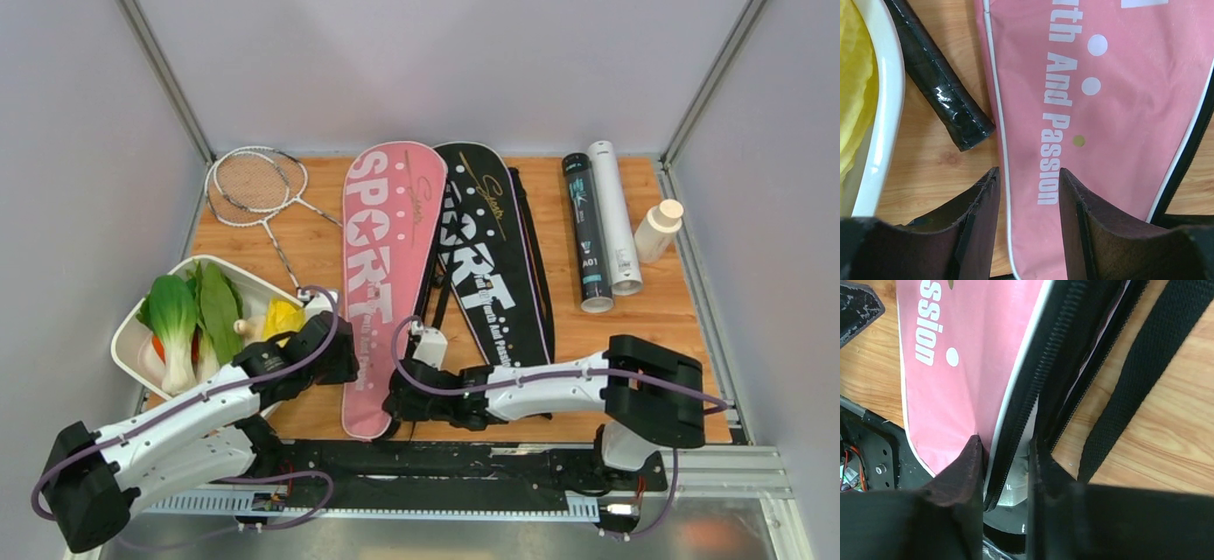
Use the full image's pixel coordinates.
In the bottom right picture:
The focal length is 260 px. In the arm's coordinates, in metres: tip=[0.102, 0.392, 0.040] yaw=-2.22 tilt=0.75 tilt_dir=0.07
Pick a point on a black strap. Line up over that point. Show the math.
Black strap: at (1154, 351)
Where the gripper would land: (1021, 426)
Error right in the image ~ 0.069 m
Error up in the image ~ 0.053 m
Image right, in the arm's axes = (cos(yaw), sin(yaw)) = (cos(-2.22), sin(-2.22)) = (-0.605, -0.797)
Image up, in the arm's axes = (-sin(yaw), cos(yaw)) = (0.797, -0.605)
Move = error right * image right + error up * image up = 0.069 * (-0.605, -0.797) + 0.053 * (0.797, -0.605) = (0.000, -0.087) m
Target = tip + move = (0.102, 0.392) + (0.000, -0.087) = (0.102, 0.305) m
Distance to move = sqrt(0.000**2 + (-0.087)**2) = 0.087 m
Lined up already (within 0.02 m)? 0.087 >= 0.02, so no
